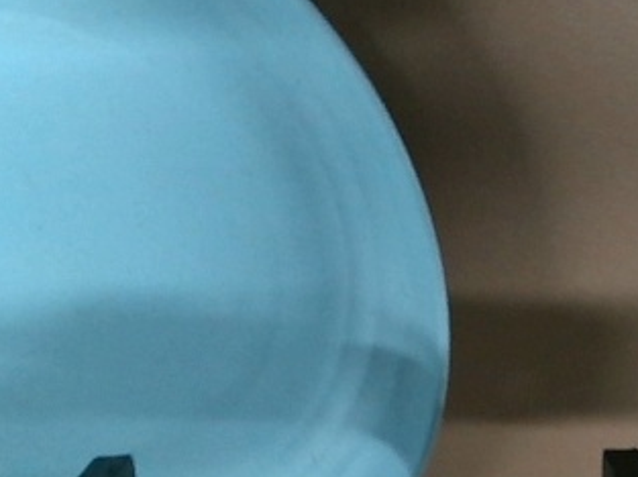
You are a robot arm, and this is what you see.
From where the picture was taken, point (54, 408) is about two hundred twelve millimetres away.
As the crow flies, point (192, 149) to point (184, 94) is twelve millimetres.
The distance between the lens and point (192, 149) is one hundred seventy-four millimetres.
The distance of point (437, 109) from point (54, 408) is about one hundred twenty-five millimetres.
